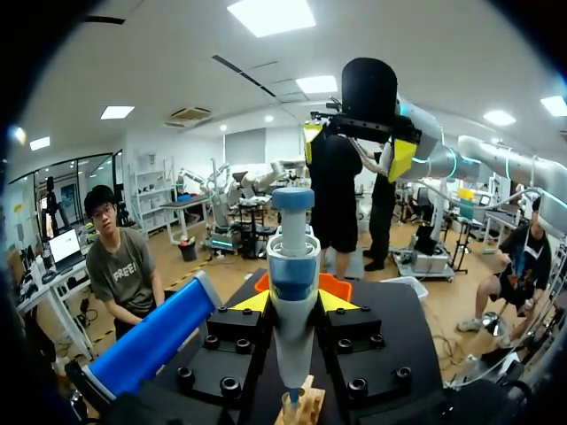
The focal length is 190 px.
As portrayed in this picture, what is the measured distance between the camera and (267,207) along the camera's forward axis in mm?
2349

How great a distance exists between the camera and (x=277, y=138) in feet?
17.342

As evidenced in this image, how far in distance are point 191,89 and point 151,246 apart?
2.898 metres

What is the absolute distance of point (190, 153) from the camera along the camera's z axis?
187.48 inches

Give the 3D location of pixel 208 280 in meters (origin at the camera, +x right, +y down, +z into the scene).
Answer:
(-0.151, 0.107, 0.305)

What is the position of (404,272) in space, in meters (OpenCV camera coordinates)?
(1.291, 0.588, 1.834)

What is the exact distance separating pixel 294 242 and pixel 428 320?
185.4 centimetres

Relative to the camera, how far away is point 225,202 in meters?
2.892

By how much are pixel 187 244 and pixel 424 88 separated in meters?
4.313

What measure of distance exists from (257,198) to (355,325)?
8.383ft

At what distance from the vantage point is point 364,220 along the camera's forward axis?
10.751 feet

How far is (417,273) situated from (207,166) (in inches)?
239.45

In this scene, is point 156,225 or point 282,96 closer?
point 282,96

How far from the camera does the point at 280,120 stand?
14.918 ft

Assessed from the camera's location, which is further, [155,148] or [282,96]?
[155,148]

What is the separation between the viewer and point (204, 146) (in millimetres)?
5243

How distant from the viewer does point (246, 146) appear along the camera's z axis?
5.682 m

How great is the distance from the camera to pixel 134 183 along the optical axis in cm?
311.7

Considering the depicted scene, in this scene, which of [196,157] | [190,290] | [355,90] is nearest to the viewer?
[355,90]

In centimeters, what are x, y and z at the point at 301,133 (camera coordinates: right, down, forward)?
(27.2, -253.7, 500.3)

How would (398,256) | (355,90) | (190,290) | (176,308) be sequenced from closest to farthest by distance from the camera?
(355,90)
(176,308)
(190,290)
(398,256)

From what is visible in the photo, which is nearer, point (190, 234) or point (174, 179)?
point (190, 234)

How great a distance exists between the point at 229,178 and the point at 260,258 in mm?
1739
